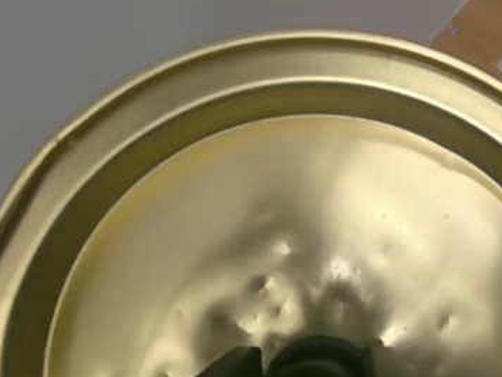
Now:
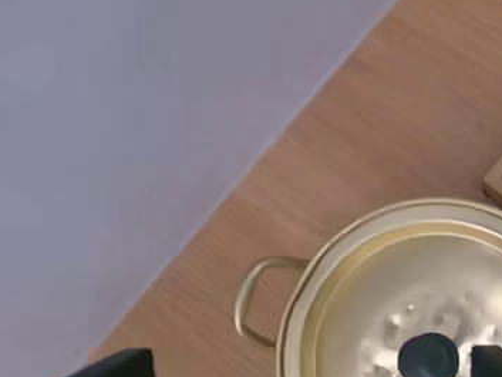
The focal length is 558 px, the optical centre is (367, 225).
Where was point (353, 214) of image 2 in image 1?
hidden
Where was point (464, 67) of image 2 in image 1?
hidden
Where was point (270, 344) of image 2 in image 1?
out of view
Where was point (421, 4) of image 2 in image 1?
hidden
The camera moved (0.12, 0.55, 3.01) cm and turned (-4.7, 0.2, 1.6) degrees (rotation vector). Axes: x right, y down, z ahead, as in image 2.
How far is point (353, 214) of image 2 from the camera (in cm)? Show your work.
Match in image 1: hidden, so can't triangulate
Depth ≈ 39.2 cm
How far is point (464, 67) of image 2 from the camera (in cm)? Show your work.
Match in image 1: hidden, so can't triangulate
Depth ≈ 39.6 cm
